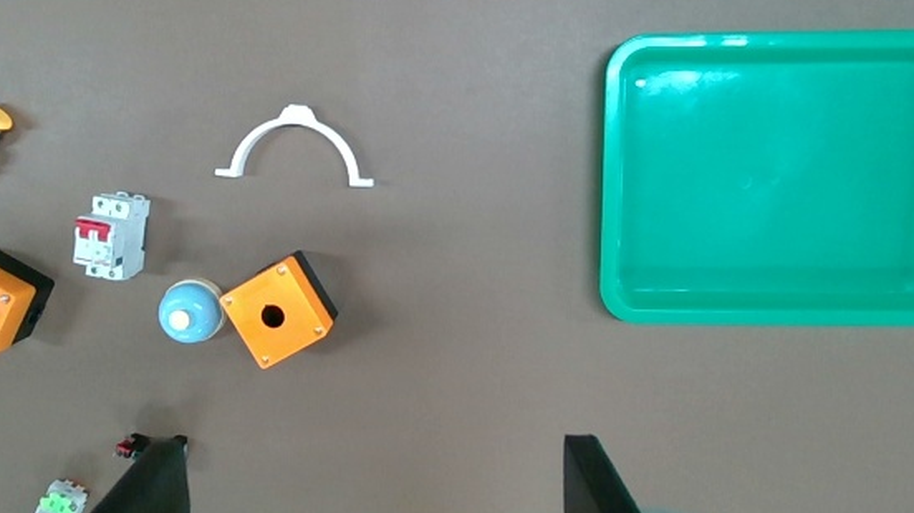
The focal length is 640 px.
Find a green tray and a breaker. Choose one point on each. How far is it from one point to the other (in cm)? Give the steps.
Green tray: pixel (772, 172), depth ≈ 59.5 cm
Breaker: pixel (110, 234), depth ≈ 57.7 cm
Gap in the image plane ≈ 61.2 cm
Depth gap = 59.5 − 57.7 = 1.8 cm
Total distance = √(gap in the image plane² + depth gap²) = √(61.2² + 1.8²) = 61.2 cm
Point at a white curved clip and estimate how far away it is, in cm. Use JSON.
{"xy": [293, 115], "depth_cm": 60.3}
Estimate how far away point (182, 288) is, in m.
0.62
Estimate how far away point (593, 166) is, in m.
0.61
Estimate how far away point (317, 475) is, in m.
0.67
